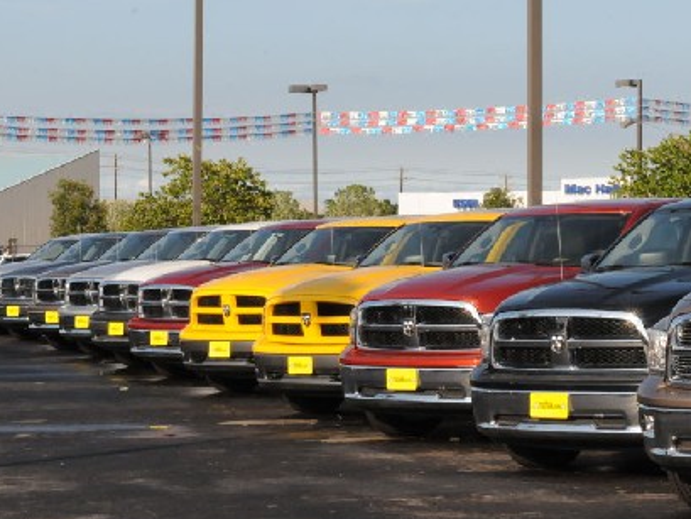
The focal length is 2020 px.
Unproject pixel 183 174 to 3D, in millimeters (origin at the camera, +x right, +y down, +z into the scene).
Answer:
(-4597, -2395, 57363)

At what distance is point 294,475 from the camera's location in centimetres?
1363

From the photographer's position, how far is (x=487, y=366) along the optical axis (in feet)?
44.2

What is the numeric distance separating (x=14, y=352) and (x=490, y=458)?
54.6 feet

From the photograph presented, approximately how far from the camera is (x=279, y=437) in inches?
652

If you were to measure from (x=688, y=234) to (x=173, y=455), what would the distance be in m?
4.15

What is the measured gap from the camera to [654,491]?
12.7 metres

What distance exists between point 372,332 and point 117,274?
9927mm

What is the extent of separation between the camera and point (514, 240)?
16.3 metres

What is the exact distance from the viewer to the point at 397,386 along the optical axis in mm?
15194

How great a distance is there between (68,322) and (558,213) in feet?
39.8

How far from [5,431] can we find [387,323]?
3.84m

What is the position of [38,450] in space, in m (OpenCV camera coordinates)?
(-2.37, 1.47, 15.62)

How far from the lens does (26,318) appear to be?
31.1m

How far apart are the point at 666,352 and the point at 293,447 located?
197 inches

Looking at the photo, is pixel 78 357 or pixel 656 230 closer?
pixel 656 230

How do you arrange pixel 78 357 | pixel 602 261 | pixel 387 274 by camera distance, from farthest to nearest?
pixel 78 357, pixel 387 274, pixel 602 261

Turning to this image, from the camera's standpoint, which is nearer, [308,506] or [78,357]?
[308,506]

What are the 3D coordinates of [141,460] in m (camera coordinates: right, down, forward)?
(-1.49, 1.46, 14.75)

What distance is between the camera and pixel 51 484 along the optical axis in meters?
13.3

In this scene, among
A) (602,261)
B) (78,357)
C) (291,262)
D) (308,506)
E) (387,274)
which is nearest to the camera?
(308,506)

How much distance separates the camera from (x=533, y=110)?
24947 millimetres

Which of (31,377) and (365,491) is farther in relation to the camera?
(31,377)
